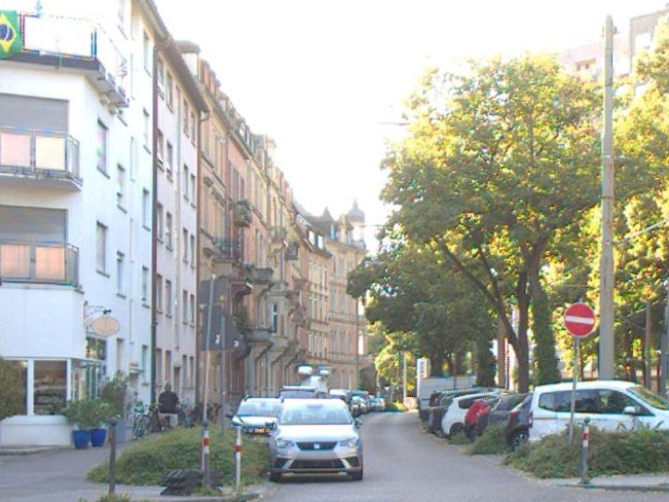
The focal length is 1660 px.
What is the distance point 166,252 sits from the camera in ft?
226

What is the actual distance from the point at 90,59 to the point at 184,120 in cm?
2902

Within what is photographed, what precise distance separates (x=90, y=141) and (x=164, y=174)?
18.4m

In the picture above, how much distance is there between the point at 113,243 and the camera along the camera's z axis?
5359cm

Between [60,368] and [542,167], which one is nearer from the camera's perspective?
[60,368]

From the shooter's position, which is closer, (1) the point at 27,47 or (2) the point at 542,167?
(1) the point at 27,47

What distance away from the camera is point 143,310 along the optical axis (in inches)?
2394

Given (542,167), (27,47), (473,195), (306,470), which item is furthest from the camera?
(473,195)

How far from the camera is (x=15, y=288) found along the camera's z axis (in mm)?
45238

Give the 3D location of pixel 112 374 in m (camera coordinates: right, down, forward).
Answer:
(-7.04, 3.76, 52.92)

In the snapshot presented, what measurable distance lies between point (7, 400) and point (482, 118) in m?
17.1

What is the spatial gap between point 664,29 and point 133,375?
33.4m

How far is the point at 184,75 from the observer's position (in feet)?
237

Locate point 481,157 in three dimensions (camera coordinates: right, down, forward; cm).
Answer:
(495, -298, 5591)

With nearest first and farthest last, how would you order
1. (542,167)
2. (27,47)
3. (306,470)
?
1. (306,470)
2. (27,47)
3. (542,167)

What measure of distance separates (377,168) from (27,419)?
14922 mm

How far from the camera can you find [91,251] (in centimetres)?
4949

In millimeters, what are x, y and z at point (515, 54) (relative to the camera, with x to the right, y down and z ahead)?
(5558, -5744, 51269)

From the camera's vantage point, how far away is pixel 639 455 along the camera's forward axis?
28566mm

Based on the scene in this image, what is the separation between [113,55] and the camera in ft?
168

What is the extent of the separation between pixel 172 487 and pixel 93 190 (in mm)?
27272

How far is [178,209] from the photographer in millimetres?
73880

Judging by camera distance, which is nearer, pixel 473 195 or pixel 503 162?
pixel 503 162
